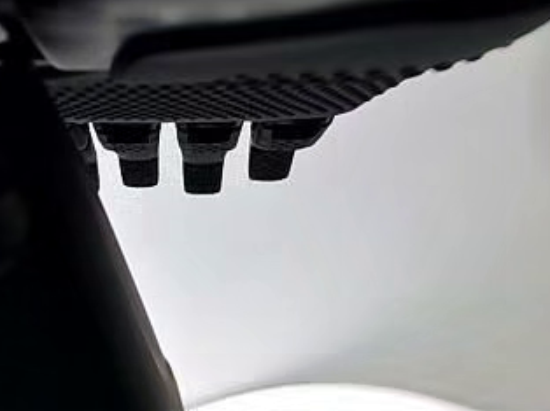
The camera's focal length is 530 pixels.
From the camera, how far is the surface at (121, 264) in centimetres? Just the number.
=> 6.6
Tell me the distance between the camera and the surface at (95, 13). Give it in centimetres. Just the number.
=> 5.4
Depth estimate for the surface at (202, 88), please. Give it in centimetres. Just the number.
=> 7.6
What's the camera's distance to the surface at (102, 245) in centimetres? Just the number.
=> 6.2
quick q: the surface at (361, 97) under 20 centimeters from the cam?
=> yes
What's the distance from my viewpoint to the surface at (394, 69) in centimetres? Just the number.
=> 7.3
